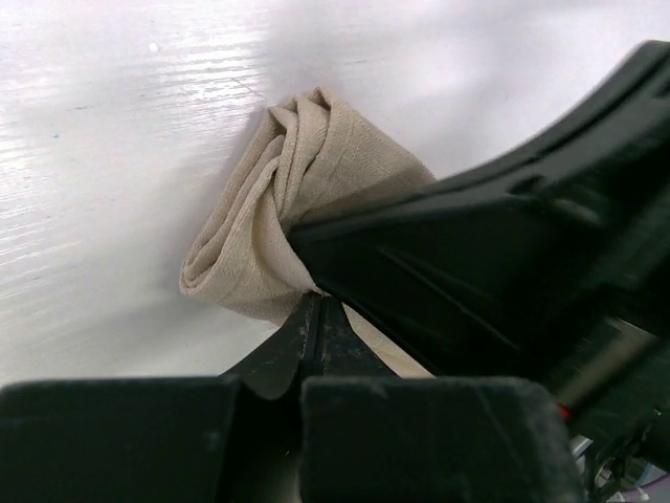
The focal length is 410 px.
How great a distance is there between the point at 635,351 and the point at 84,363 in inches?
6.53

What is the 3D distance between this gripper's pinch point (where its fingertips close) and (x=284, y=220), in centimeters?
3.2

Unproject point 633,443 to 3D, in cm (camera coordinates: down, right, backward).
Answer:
(19.1, 30.4, -41.7)

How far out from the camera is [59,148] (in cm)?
12.6

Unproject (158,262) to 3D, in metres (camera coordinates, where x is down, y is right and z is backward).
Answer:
(0.002, -0.066, -0.150)

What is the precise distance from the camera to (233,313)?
0.170 meters

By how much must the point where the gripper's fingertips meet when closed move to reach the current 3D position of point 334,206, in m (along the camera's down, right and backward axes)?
(-0.035, 0.005, -0.003)

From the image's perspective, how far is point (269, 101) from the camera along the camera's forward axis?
0.511 ft

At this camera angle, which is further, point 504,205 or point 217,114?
point 217,114

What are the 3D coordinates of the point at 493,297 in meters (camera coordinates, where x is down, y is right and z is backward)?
(0.011, 0.042, -0.111)

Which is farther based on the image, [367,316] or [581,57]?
[581,57]

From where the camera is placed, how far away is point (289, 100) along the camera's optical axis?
0.158m

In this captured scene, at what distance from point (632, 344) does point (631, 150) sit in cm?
4.1

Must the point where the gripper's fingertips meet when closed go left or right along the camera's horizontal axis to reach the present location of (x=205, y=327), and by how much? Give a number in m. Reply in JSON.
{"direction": "left", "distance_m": 0.048}

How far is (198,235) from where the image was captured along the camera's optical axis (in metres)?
0.154

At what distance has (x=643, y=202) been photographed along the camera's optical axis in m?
0.084

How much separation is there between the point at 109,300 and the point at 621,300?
15.3 centimetres

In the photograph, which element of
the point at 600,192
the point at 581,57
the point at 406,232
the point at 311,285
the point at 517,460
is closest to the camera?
the point at 517,460

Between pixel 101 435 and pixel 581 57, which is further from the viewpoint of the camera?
pixel 581 57

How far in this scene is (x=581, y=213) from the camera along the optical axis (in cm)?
9.0

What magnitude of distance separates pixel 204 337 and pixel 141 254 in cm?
4.2

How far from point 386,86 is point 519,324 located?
0.398 feet

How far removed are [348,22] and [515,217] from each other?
11.4 centimetres

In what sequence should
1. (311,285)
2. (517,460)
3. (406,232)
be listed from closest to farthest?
(517,460), (406,232), (311,285)

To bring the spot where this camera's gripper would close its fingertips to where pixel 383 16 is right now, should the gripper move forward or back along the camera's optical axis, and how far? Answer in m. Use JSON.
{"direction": "forward", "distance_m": 0.022}

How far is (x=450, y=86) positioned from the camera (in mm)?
199

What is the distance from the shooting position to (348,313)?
139mm
